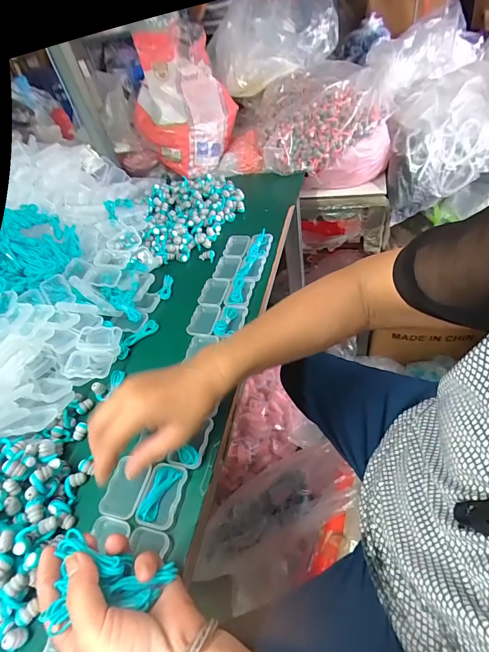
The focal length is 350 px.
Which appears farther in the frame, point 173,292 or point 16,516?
point 173,292

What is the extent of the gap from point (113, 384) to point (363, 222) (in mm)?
694

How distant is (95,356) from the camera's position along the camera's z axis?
1.472ft

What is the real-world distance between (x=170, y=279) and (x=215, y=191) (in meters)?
0.235

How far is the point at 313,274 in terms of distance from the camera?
1187 mm

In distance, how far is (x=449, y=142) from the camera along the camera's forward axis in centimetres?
75.1

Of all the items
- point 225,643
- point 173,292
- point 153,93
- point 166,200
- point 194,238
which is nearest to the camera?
point 225,643

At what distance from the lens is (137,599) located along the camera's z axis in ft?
0.769

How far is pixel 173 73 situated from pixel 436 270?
2.525 feet

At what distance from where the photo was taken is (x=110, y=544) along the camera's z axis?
253 mm

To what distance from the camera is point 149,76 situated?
2.548 feet

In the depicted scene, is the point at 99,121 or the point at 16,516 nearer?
the point at 16,516

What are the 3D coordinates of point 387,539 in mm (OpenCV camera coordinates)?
(143, 213, 348)

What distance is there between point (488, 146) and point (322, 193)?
0.346 m

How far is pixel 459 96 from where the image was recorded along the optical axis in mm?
705

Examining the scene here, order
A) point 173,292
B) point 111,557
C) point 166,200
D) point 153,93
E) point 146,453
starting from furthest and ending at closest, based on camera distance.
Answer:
point 153,93 → point 166,200 → point 173,292 → point 146,453 → point 111,557

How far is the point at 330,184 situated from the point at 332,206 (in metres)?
0.052

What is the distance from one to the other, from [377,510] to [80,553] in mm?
290

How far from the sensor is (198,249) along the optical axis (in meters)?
0.611

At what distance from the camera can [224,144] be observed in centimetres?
85.7

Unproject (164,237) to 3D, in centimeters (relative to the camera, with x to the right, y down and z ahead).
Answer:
(-14.2, -15.8, 61.8)

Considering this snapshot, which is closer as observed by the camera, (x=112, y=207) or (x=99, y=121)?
(x=112, y=207)

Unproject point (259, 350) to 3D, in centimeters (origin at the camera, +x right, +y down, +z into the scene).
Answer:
(1.4, 2.3, 32.3)
